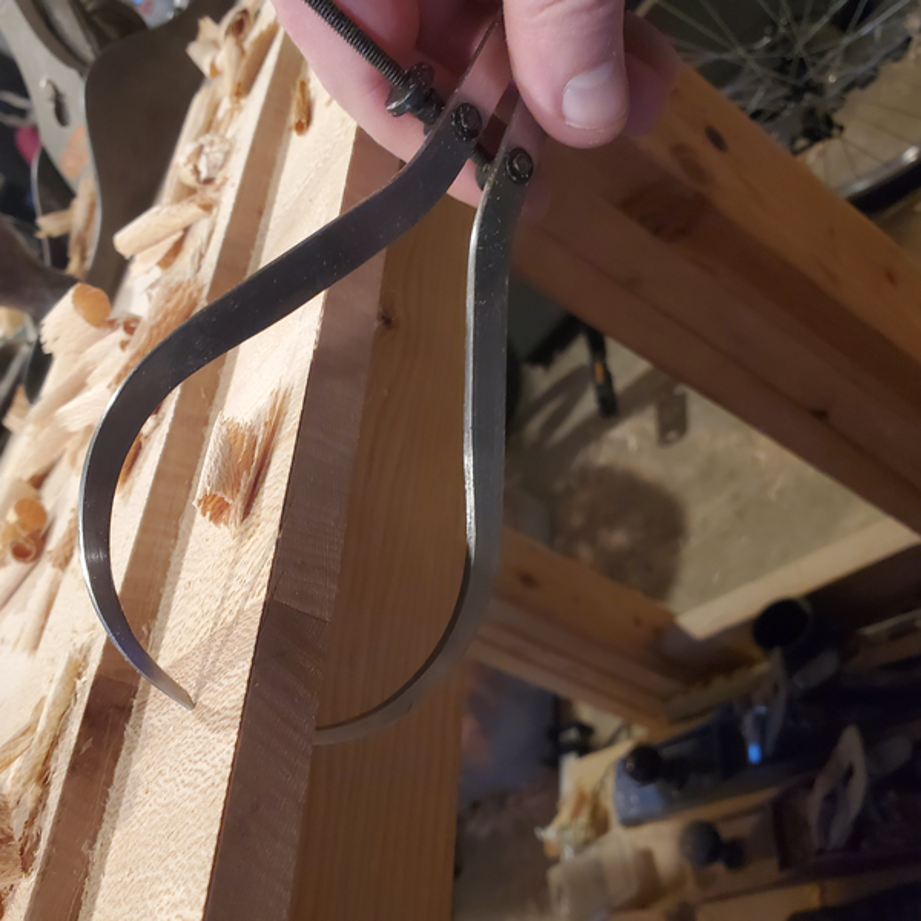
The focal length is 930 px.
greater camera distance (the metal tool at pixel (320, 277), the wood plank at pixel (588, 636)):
the wood plank
